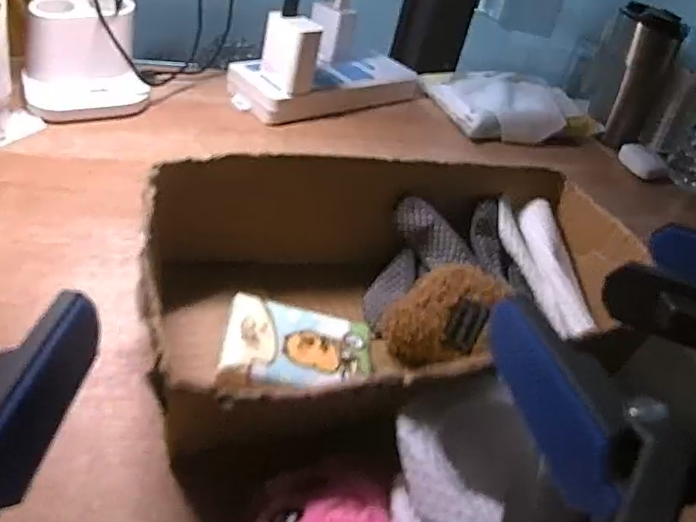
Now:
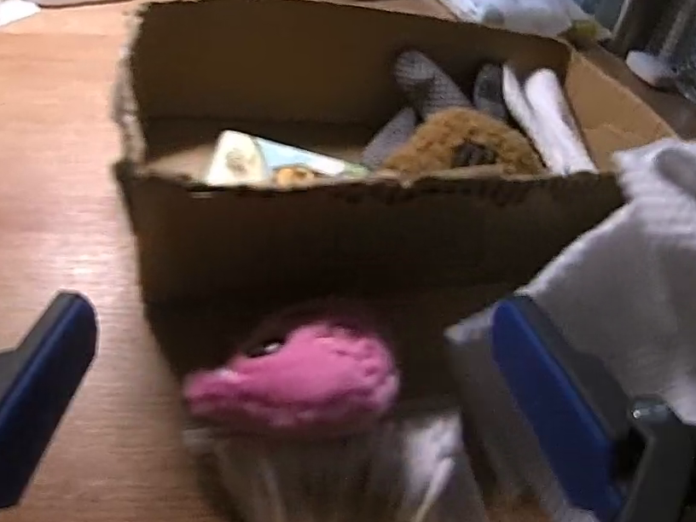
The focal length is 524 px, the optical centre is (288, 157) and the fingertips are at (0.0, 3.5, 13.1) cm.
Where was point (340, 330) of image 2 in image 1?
[347, 502]
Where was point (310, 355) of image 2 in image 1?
out of view
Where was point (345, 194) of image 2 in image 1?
[353, 390]
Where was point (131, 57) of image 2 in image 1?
[149, 241]
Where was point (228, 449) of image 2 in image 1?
out of view
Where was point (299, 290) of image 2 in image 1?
[306, 445]
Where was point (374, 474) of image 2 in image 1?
out of view
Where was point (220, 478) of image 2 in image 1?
out of view
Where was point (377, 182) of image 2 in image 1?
[381, 379]
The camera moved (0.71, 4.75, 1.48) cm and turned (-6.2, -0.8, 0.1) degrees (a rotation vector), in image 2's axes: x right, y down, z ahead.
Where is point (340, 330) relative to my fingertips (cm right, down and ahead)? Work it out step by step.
In image 1: (347, 502)
Lens distortion: too large to triangulate
Depth by eye ~ 13.4 cm
Right of the camera ~ 1.4 cm
Down from the camera ~ 4.6 cm
Offset = (right, down, depth) - fingertips = (1.4, 4.6, 13.4) - (0.0, 3.5, 13.1) = (1.4, 1.1, 0.3) cm
Between the fingers? maybe
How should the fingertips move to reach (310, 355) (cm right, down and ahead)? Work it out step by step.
In image 1: out of view, so can't triangulate
Depth by eye ~ 12.1 cm
Right of the camera ~ 0.6 cm
Down from the camera ~ 4.8 cm
Offset = (right, down, depth) - fingertips = (0.6, 4.8, 12.1) - (0.0, 3.5, 13.1) = (0.6, 1.3, -1.0) cm
Between the fingers? maybe
